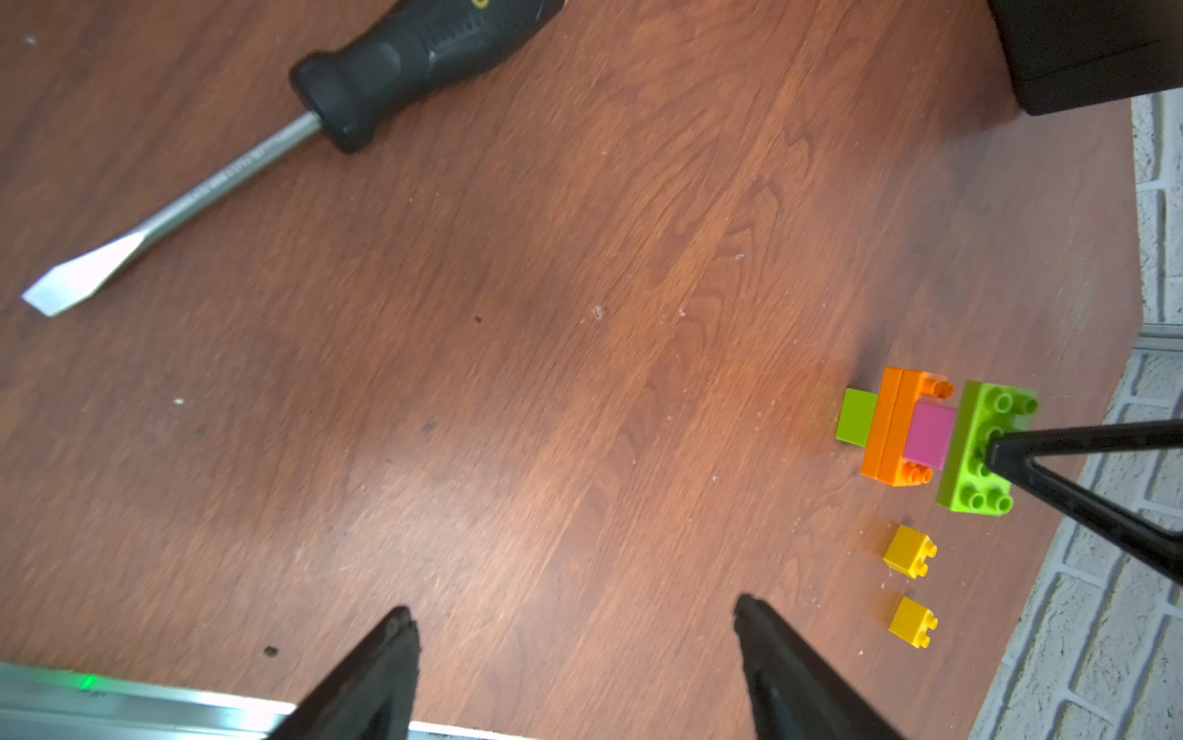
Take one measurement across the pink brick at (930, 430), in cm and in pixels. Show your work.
Real size ≈ 3.3 cm
Edge pixels: (922, 464), (937, 405)
Apparent size = √((937 - 922)² + (464 - 405)²) = 61 px
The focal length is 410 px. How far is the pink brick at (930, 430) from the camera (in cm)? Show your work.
Distance from the camera = focal length × real size / apparent size = 410 × 3.3 / 61 = 22.2 cm
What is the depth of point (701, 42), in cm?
17.6
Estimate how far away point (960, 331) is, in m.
0.325
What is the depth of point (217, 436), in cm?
12.3
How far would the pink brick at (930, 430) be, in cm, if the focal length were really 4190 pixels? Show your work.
Distance from the camera = focal length × real size / apparent size = 4190 × 3.3 / 61 = 226.7 cm
